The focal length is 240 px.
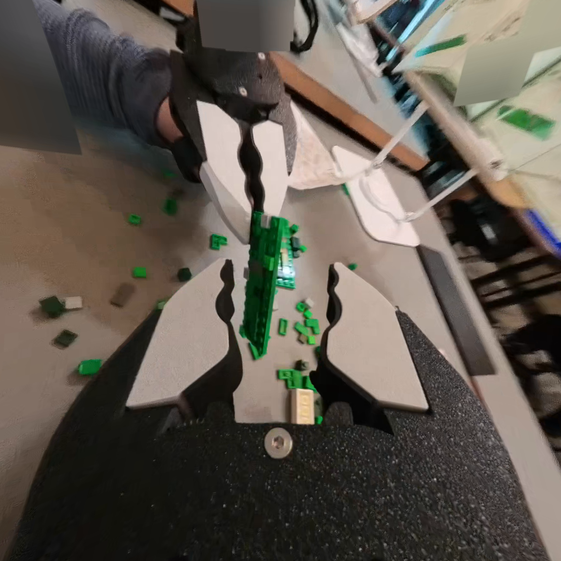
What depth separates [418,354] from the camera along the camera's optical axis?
73mm

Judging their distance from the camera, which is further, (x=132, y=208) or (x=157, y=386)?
(x=132, y=208)

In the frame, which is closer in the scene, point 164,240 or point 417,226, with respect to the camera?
point 164,240

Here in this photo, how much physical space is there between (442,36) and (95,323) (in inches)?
20.62

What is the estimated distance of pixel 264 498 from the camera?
0.042 metres

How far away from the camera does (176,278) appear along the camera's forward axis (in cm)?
19.9

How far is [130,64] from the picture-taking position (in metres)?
0.180

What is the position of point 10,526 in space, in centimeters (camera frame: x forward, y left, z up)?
(10.9, 12.5, -11.4)

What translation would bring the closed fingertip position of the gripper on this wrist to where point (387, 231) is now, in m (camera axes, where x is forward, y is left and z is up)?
(0.285, -0.195, 0.079)

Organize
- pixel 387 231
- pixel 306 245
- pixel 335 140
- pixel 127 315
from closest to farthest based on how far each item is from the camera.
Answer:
1. pixel 127 315
2. pixel 306 245
3. pixel 387 231
4. pixel 335 140

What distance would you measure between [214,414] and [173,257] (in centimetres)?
17.5

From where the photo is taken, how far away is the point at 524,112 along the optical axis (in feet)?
0.949

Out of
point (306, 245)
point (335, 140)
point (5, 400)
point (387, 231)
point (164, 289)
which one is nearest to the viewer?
point (5, 400)

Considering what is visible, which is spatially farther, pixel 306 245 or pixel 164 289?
pixel 306 245

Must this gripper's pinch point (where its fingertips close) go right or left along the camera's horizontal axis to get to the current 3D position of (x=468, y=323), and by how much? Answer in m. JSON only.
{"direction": "right", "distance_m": 0.354}

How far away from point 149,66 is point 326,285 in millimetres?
256

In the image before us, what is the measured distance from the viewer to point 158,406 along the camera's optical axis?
0.198 ft

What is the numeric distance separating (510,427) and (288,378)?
40.2cm

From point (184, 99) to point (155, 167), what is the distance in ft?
0.374

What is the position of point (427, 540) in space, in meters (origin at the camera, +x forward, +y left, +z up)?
(0.038, -0.024, -0.042)

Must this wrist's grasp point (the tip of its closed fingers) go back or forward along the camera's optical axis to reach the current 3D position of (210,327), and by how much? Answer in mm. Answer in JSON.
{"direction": "back", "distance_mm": 61}

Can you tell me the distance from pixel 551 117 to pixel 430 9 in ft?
18.009

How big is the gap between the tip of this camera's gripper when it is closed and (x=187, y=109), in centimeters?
11.1

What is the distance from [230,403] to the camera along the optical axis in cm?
17.3

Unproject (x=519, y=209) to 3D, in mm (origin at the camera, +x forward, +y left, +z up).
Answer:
(1291, -1313, 389)

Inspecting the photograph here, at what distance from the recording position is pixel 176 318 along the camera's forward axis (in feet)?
0.281

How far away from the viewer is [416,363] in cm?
7.1
